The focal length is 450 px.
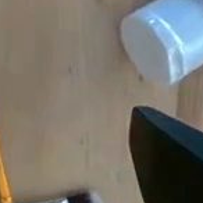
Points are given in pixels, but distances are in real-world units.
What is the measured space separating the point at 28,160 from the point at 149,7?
0.07m

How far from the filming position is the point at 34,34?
0.506ft

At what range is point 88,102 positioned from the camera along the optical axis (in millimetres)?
166

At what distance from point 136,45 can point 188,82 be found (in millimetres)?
35

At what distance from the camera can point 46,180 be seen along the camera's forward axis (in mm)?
163

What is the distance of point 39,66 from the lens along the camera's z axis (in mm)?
157

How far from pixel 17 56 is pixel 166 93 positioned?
0.197 feet

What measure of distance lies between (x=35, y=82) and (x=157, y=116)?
6.2cm

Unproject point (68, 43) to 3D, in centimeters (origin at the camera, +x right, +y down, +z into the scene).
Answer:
(-1.2, -2.0, 16.0)

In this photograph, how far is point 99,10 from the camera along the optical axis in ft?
0.54

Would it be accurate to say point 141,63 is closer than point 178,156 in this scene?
No

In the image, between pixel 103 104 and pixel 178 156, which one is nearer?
pixel 178 156

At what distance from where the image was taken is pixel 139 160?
0.368ft

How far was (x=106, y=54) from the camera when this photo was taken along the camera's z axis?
6.58 inches

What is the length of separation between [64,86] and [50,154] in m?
0.03

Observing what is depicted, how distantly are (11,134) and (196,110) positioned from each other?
0.07m

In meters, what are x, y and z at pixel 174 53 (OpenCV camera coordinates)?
(0.022, -0.015, 0.146)

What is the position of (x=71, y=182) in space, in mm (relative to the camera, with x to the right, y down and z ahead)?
(-11, 29, 168)

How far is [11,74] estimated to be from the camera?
0.15 m

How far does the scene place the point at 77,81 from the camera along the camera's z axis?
0.16 meters
